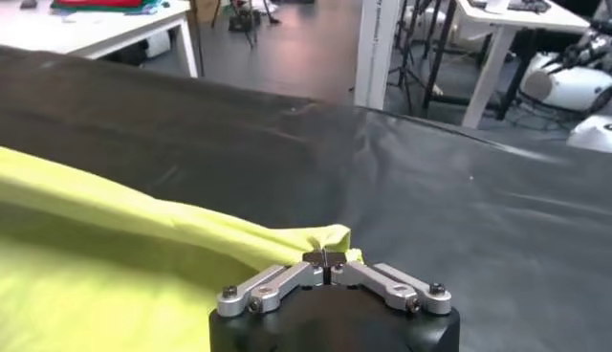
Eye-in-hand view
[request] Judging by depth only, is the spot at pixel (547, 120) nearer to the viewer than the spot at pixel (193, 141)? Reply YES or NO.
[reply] NO.
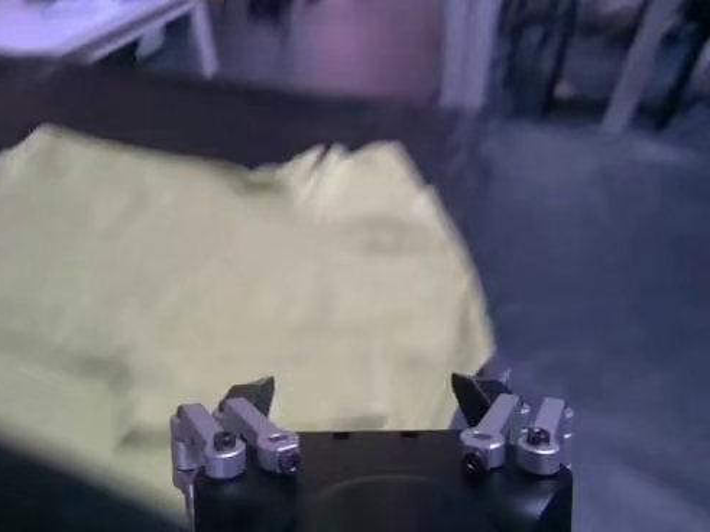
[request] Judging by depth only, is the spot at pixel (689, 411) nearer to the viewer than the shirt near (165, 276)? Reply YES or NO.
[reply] YES.
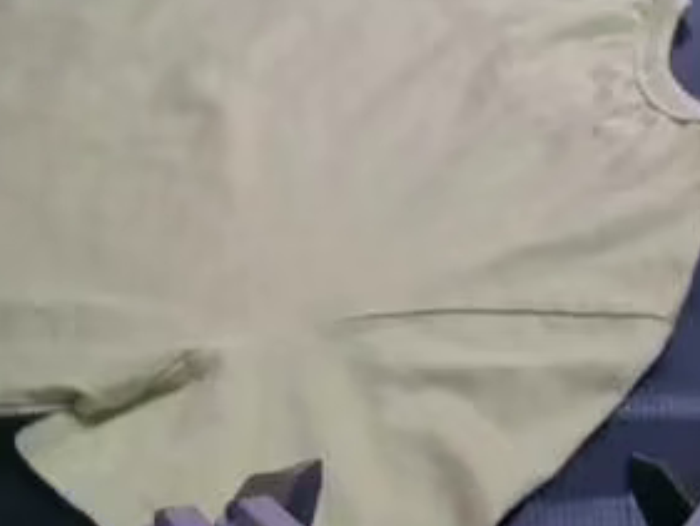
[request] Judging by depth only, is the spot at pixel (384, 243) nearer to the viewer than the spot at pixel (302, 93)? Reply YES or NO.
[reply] YES.
